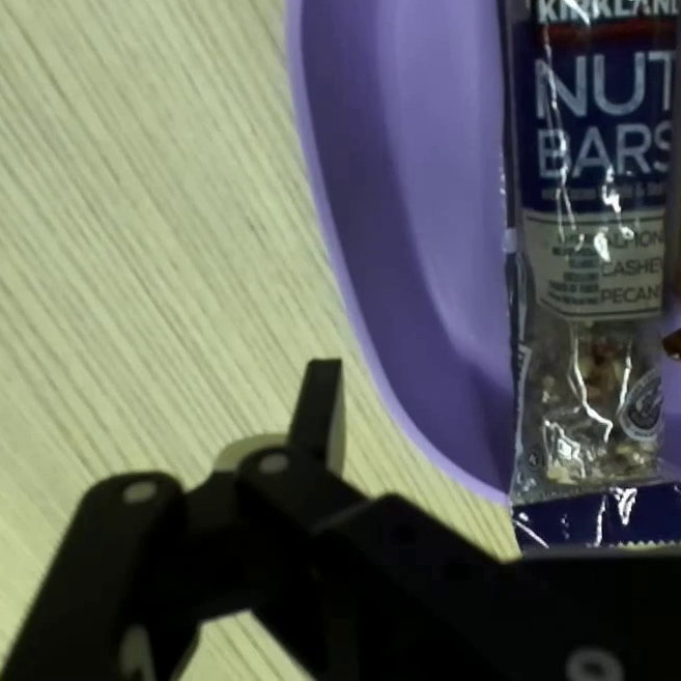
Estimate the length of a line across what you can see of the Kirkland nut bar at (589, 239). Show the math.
True size: about 3.7 cm
Edges: (504, 242), (668, 238)
Apparent size = sqrt((668 - 504)^2 + (242 - 238)^2) = 164 px
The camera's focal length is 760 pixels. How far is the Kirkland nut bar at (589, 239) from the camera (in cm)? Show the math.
Depth = focal length * true size / apparent size = 760 * 3.7 / 164 = 17.1 cm
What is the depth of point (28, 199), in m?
0.21
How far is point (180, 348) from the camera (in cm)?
22.1
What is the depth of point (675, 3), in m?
0.15
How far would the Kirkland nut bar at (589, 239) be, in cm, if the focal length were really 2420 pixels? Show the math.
Depth = focal length * true size / apparent size = 2420 * 3.7 / 164 = 54.6 cm
